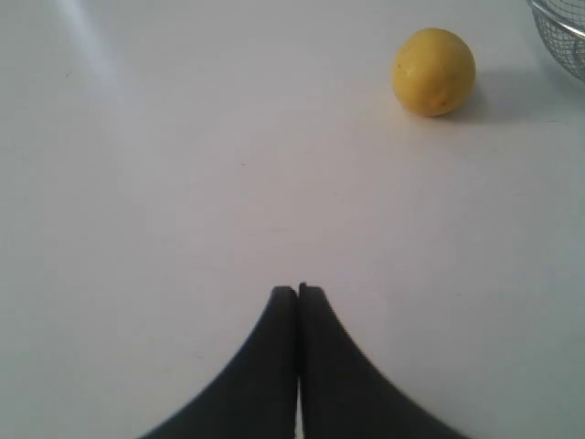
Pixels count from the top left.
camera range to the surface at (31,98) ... 41.5 centimeters
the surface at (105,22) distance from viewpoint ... 50.6 centimeters
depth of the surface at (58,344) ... 24.2 centimeters
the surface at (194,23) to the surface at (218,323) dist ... 35.4 centimeters
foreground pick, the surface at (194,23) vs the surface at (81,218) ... The surface at (81,218)
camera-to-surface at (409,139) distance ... 31.8 centimeters
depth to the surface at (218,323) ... 23.9 centimeters
